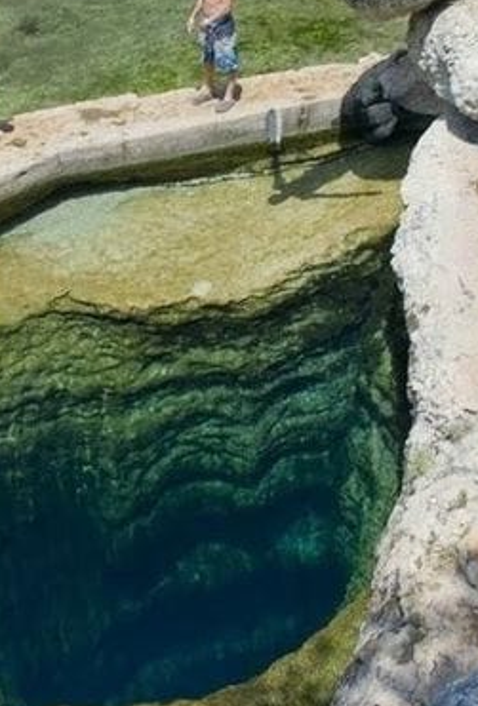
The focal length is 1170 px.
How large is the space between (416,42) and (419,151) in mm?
1275

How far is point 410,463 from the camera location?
316 inches

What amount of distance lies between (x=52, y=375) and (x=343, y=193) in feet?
12.0

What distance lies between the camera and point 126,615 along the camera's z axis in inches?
339

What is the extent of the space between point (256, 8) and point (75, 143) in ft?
18.2

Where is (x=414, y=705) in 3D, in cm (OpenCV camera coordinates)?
(89, 179, 629)

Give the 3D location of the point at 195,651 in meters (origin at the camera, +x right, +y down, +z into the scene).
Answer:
(-0.31, 2.07, 8.40)

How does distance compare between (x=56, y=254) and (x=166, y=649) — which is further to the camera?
(x=56, y=254)

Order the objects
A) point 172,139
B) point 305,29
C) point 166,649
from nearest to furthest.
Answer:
point 166,649 → point 172,139 → point 305,29

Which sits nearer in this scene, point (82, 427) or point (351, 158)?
point (82, 427)

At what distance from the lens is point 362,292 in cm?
1060

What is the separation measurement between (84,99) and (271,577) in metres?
7.28

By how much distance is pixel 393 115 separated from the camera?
40.8 feet

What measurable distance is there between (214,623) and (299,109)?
19.2ft

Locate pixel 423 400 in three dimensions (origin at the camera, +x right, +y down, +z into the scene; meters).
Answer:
(1.27, 0.32, 8.24)

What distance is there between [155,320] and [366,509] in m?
2.49

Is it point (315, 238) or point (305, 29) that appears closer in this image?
point (315, 238)

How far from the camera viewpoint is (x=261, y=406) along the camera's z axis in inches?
384

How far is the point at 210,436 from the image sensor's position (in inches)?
374

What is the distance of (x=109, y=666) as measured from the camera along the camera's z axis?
327 inches

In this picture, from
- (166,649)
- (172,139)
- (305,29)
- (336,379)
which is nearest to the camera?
(166,649)

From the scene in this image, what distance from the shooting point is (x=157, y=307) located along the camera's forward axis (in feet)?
33.3

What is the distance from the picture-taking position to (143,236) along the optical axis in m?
11.1
